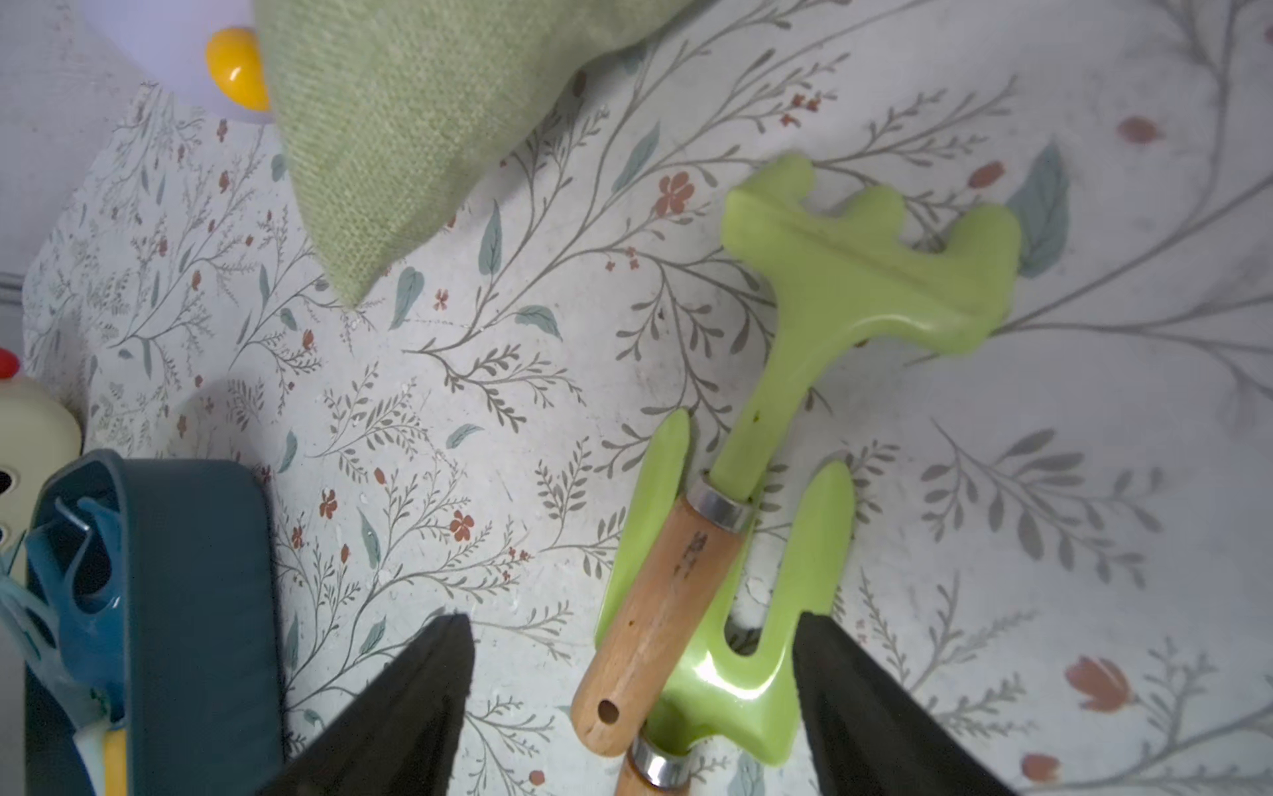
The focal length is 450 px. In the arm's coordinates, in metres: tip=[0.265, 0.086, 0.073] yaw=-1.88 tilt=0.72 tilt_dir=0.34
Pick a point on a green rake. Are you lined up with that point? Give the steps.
Green rake: at (862, 276)
Spot straight below the gripper: (694, 590)
Error right in the image ≈ 0.046 m
Error up in the image ≈ 0.080 m
Image right, in the arm's axes = (cos(yaw), sin(yaw)) = (cos(-1.88), sin(-1.88)) = (-0.304, -0.953)
Image up, in the arm's axes = (-sin(yaw), cos(yaw)) = (0.953, -0.304)
Move = error right * image right + error up * image up = 0.046 * (-0.304, -0.953) + 0.080 * (0.953, -0.304) = (0.062, -0.068) m
Target = tip + move = (0.265, 0.086) + (0.062, -0.068) = (0.327, 0.018) m
Distance to move = sqrt(0.062^2 + (-0.068)^2) = 0.092 m
Lined up (within 0.02 m)? 0.092 >= 0.02, so no
